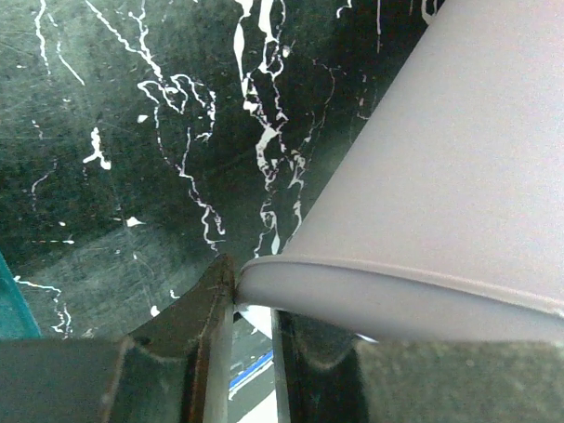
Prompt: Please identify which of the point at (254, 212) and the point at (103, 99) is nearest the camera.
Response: the point at (103, 99)

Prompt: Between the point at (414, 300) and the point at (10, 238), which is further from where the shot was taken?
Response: the point at (10, 238)

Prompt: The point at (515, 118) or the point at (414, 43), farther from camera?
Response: the point at (414, 43)

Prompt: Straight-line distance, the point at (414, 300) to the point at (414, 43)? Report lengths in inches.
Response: 8.4 inches

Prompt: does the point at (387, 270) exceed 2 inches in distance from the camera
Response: yes

